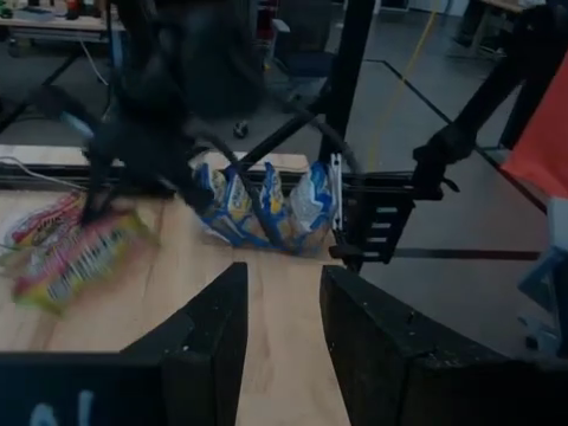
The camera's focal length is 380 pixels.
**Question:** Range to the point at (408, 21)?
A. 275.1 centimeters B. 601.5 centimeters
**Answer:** B

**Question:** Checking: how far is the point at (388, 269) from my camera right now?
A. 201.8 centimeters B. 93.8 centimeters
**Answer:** A

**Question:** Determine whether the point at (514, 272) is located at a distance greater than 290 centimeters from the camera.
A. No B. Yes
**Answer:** A

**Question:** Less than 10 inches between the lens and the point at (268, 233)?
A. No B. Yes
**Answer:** A

